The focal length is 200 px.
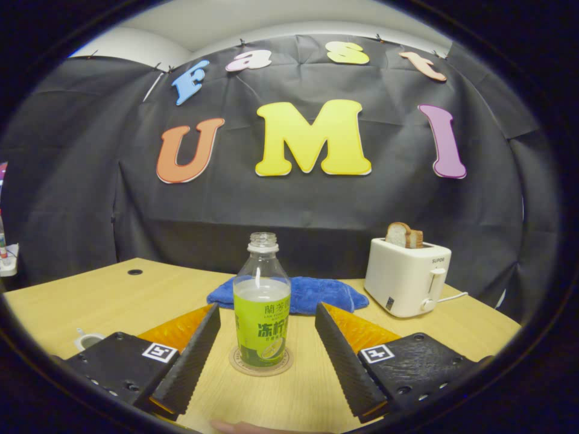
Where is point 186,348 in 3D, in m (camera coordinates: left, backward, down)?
(0.052, -0.068, 0.078)

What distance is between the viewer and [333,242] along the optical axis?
1.776 feet

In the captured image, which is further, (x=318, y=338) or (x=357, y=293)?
(x=357, y=293)

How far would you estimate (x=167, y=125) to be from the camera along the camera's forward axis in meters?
0.721

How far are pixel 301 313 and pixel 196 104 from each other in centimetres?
100.4

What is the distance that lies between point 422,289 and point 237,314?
0.327 m

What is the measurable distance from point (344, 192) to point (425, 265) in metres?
0.323

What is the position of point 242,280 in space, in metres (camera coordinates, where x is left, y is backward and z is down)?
(0.046, -0.178, 0.071)

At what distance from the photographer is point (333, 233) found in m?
0.538

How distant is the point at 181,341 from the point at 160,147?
3.123 ft

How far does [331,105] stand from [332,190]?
1.127 feet

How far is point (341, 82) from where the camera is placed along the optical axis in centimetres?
55.8

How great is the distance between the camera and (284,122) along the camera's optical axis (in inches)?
22.94

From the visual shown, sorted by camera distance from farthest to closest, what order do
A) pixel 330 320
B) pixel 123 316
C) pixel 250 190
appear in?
pixel 250 190 → pixel 123 316 → pixel 330 320

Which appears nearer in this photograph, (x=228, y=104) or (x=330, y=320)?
(x=330, y=320)

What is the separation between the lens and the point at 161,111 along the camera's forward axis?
74.6 cm

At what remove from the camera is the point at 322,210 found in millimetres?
547

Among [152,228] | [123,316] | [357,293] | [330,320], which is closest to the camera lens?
[330,320]

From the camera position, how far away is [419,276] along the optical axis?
0.283 meters

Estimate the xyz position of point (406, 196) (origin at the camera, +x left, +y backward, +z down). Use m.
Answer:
(-0.343, -0.491, -0.070)

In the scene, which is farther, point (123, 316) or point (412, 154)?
point (412, 154)

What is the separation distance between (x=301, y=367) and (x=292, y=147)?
612mm

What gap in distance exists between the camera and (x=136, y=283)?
399 millimetres
